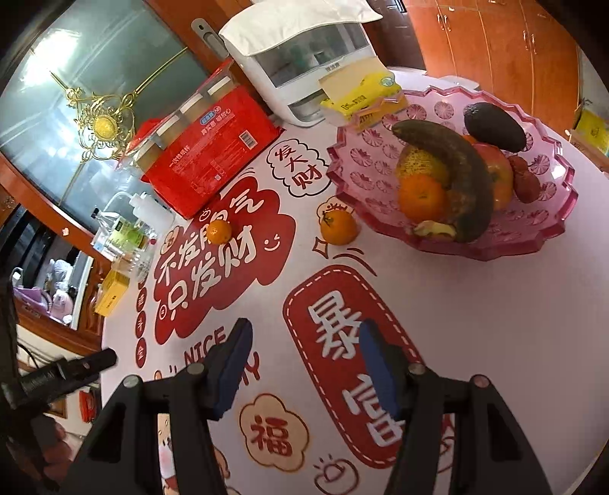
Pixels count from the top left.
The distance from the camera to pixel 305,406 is 0.192 metres.
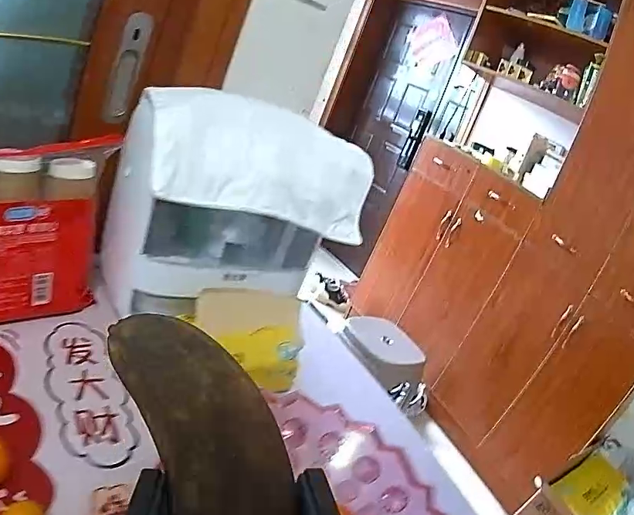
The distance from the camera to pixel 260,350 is 0.534 metres.
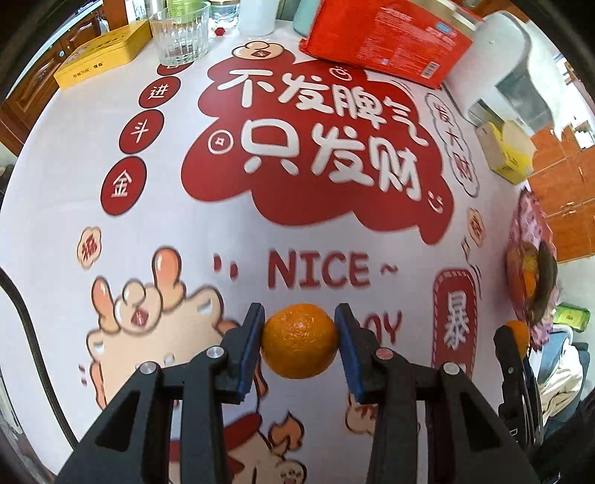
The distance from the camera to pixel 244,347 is 0.078 metres.
